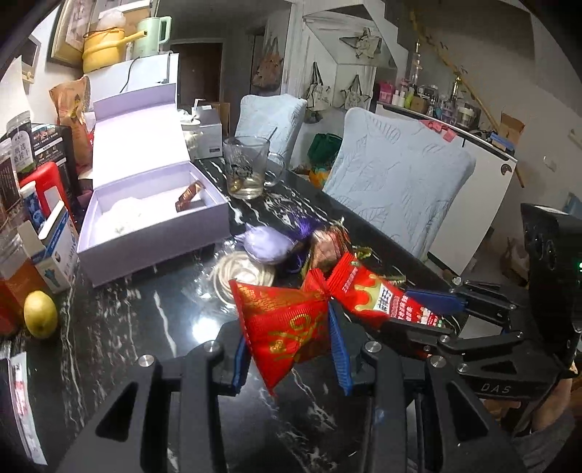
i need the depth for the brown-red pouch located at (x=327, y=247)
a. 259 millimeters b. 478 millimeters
a. 259 millimeters
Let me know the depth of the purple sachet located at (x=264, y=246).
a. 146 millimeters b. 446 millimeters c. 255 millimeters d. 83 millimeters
c. 255 millimeters
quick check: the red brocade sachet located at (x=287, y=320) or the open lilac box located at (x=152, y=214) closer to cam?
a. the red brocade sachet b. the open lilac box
a. the red brocade sachet
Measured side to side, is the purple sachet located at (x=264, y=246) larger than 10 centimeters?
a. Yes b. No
b. No
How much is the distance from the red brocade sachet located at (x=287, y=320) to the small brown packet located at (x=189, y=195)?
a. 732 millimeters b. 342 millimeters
b. 342 millimeters
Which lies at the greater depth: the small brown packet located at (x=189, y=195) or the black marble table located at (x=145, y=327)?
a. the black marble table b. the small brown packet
b. the small brown packet
